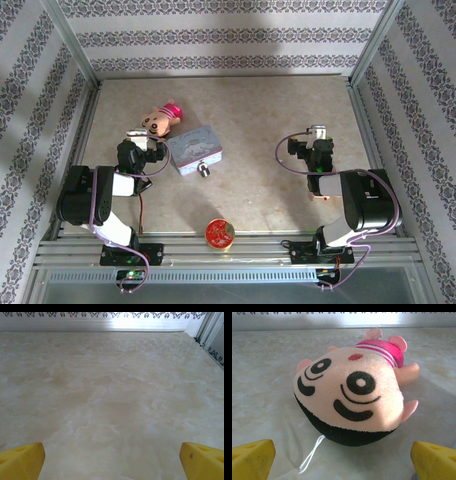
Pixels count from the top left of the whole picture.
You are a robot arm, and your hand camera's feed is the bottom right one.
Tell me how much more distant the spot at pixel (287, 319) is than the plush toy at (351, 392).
10.7 in.
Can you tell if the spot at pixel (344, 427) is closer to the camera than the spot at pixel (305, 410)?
Yes.
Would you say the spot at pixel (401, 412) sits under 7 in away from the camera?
Yes.
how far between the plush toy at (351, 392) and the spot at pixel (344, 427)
1.2 in.
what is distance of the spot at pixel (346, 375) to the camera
4.5 in.
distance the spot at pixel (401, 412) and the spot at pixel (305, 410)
3.5 in.
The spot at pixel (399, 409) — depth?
4.4 in.
